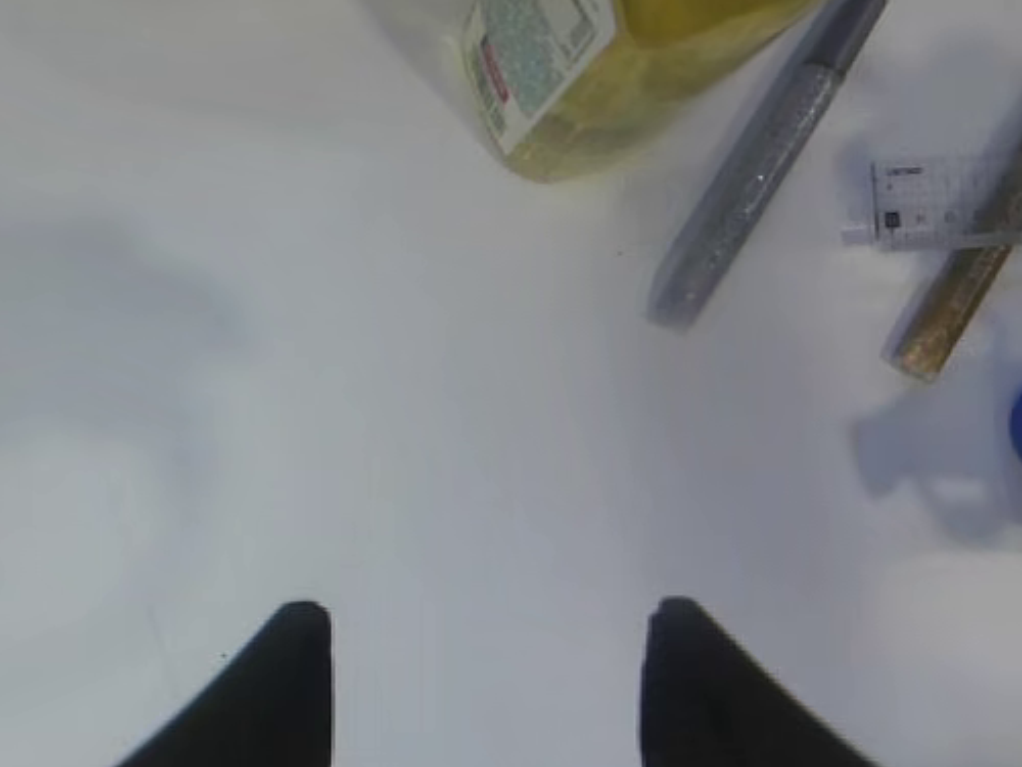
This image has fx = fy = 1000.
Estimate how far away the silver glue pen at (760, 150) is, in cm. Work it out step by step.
Real span ≈ 2.0 cm
Edge pixels: (739, 137), (789, 168)
Apparent span = sqrt((789 - 739)^2 + (168 - 137)^2) = 59 px
Depth = focal length * real span / apparent span = 1000 * 2.0 / 59 = 33.9 cm
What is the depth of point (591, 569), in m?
0.32
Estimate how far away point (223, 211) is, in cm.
30.5
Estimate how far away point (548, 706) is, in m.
0.32
